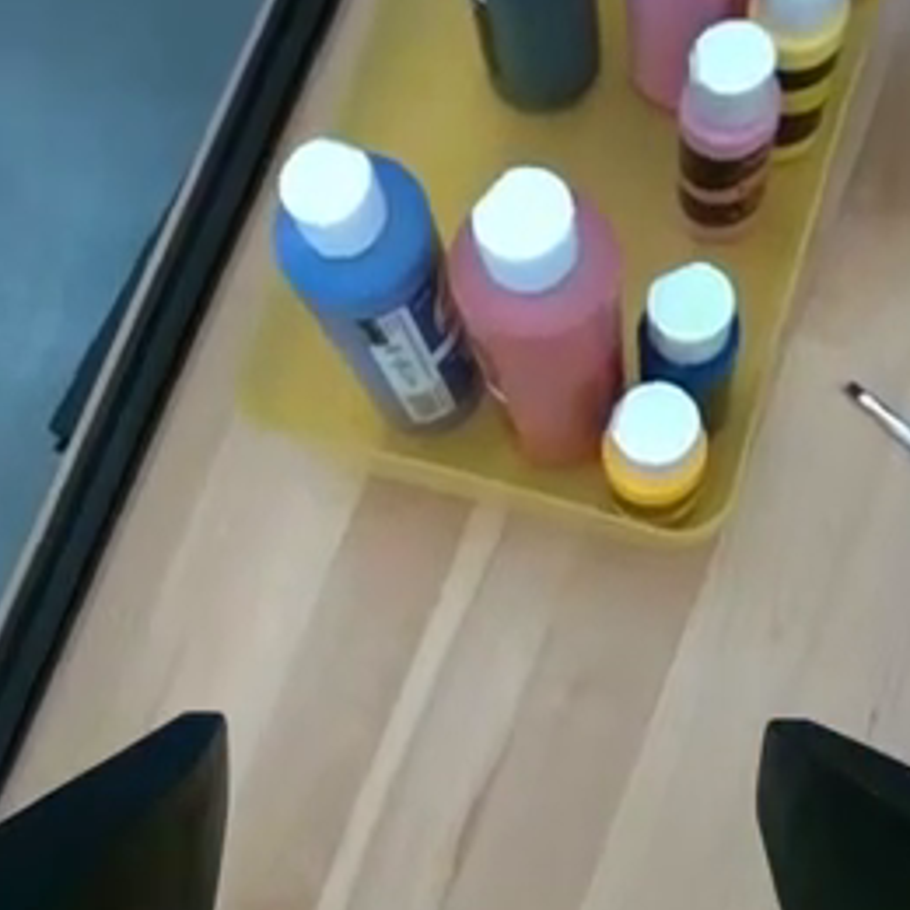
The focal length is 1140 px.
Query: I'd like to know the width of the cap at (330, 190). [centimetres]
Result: Approximately 2.6 cm.
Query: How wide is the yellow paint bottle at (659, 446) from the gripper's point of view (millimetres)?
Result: Approximately 31 mm.
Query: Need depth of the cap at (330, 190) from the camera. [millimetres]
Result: Approximately 318 mm.
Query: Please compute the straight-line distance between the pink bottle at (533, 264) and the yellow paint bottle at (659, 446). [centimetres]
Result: Approximately 7.5 cm.
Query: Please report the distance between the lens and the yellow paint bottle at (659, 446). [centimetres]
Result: Approximately 34.8 cm.
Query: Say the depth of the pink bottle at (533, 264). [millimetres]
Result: Approximately 307 mm.
